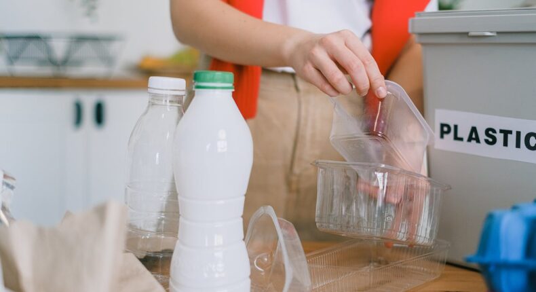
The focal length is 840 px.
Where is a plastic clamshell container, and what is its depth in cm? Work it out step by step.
Position in the image: (377, 202)
Endpoints: (317, 191), (438, 213)
Span in pixels = √((438 − 317)² + (213 − 191)²) = 123 px
Real span ≈ 13.3 cm
Distance = focal length × real span ÷ span in pixels = 840 × 13.3 ÷ 123 = 90.8 cm
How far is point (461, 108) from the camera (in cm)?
97.9
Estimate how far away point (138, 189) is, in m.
0.968
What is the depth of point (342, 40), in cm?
89.2
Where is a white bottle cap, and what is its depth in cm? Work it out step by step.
Position in the image: (166, 85)
Endpoints: (148, 84), (185, 87)
Span in pixels = √((185 − 148)² + (87 − 84)²) = 37 px
Real span ≈ 3.8 cm
Distance = focal length × real span ÷ span in pixels = 840 × 3.8 ÷ 37 = 86.3 cm
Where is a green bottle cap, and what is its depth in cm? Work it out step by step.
Position in the image: (213, 80)
Endpoints: (193, 79), (233, 81)
Span in pixels = √((233 − 193)² + (81 − 79)²) = 40 px
Real span ≈ 3.7 cm
Distance = focal length × real span ÷ span in pixels = 840 × 3.7 ÷ 40 = 77.7 cm
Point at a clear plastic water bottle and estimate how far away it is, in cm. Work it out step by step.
Position in the image: (155, 178)
Endpoints: (149, 270), (159, 77)
Span in pixels = √((159 − 149)² + (270 − 77)²) = 193 px
Real span ≈ 21.8 cm
Distance = focal length × real span ÷ span in pixels = 840 × 21.8 ÷ 193 = 94.9 cm
